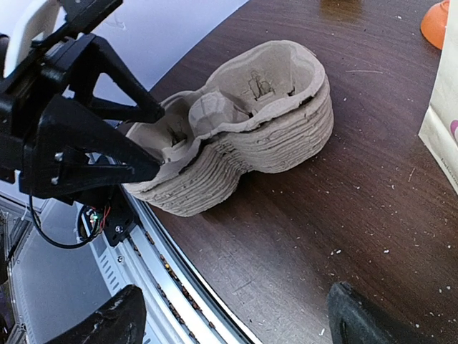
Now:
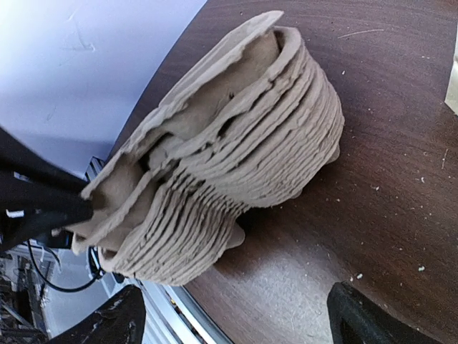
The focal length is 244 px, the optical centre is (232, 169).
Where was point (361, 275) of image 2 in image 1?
[339, 251]
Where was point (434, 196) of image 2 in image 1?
[400, 199]
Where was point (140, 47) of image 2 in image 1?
[165, 37]
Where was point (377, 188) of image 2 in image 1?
[358, 188]
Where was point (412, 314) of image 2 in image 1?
[377, 287]
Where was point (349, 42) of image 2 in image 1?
[353, 77]
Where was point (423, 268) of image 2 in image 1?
[387, 251]
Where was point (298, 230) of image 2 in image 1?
[293, 211]
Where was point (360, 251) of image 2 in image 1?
[340, 232]
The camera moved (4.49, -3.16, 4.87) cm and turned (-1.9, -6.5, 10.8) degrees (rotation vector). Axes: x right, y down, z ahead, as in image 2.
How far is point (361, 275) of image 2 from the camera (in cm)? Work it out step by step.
In image 1: (339, 251)
Lens distortion: too large to triangulate
Estimated depth ≈ 16.0 cm
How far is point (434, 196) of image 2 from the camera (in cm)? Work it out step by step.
In image 1: (400, 199)
Lens distortion: too large to triangulate
Estimated depth ≈ 14.3 cm
